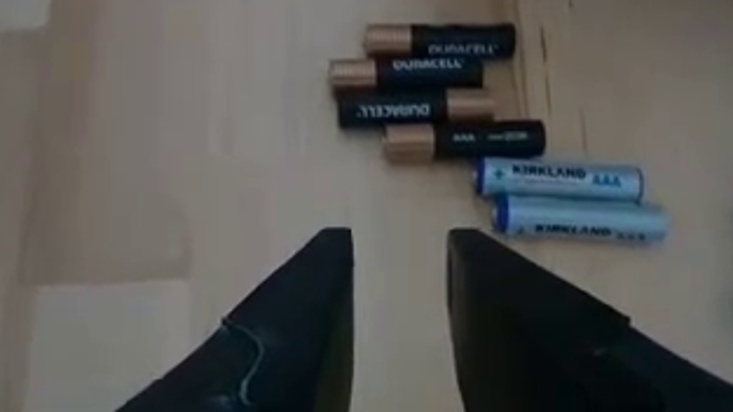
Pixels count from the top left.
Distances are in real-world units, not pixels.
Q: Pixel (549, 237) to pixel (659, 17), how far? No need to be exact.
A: 8 cm.
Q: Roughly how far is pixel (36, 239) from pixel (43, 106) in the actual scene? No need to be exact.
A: 4 cm.
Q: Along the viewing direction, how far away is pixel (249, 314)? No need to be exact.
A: 8 cm.
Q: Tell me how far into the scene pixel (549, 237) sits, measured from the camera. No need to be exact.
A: 21 cm.
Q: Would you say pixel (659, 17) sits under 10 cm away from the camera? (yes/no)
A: No.
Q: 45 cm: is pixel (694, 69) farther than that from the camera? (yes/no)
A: No.
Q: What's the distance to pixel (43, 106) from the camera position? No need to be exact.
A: 21 cm.
